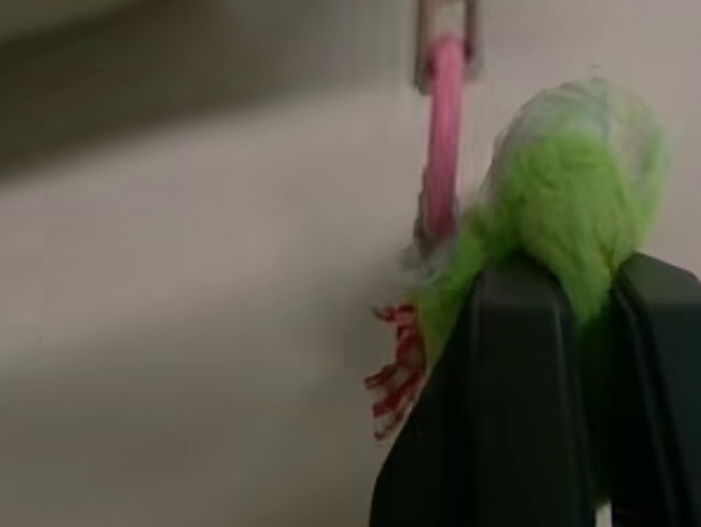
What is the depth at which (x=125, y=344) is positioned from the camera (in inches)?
5.75

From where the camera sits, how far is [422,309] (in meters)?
0.111

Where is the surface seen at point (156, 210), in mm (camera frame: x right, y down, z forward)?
(-32, -9, 159)

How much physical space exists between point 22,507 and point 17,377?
0.059ft

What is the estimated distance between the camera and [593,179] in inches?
3.41

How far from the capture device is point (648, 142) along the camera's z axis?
0.103 m

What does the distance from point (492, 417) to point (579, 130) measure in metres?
0.037

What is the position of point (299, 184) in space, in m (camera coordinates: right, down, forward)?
(-0.009, -0.015, 0.172)

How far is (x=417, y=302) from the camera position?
4.45 inches

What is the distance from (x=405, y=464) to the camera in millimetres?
71

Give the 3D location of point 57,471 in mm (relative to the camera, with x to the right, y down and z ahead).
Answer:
(-39, 28, 133)

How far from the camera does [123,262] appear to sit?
0.152 m

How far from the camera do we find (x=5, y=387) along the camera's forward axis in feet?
0.447

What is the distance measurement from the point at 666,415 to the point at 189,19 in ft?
0.445

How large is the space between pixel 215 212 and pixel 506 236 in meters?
0.083

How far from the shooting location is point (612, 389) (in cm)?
8.0

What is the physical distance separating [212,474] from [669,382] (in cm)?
8.6

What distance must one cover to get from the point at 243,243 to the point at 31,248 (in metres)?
0.033
